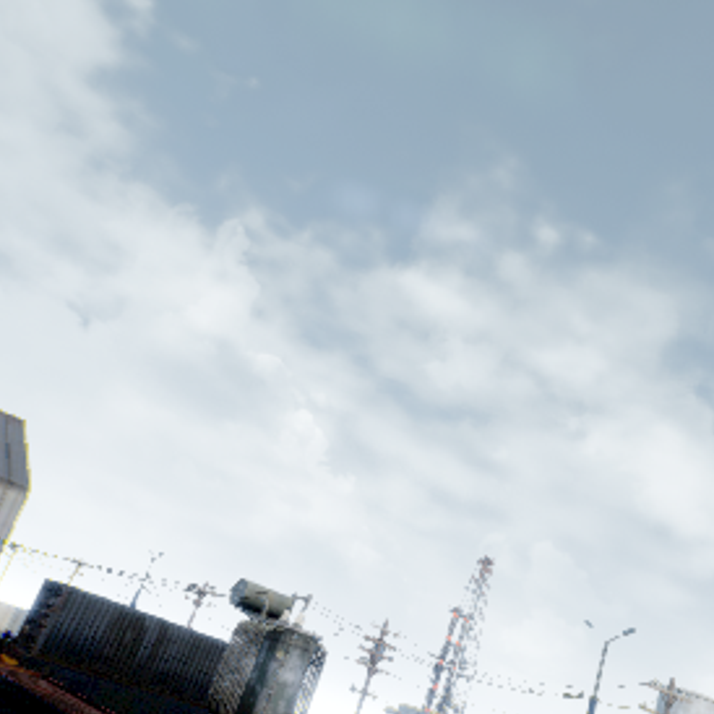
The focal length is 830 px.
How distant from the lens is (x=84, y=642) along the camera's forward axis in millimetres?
36871

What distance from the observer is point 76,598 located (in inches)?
1452

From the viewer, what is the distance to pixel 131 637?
38.0 metres

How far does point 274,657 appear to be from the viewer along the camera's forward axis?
22.8 m

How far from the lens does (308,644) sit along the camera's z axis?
22.9 meters
